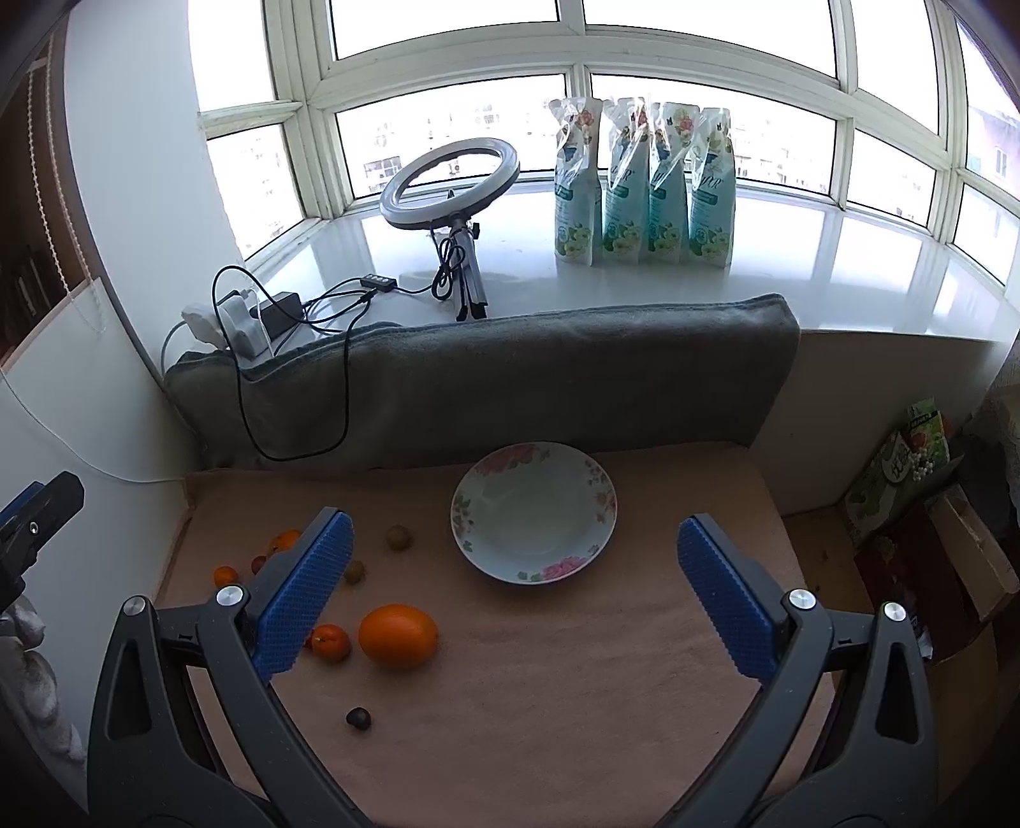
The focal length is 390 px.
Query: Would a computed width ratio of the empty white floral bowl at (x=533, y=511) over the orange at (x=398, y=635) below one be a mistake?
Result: yes
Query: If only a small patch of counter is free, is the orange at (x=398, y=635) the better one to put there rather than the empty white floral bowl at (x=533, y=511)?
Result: yes
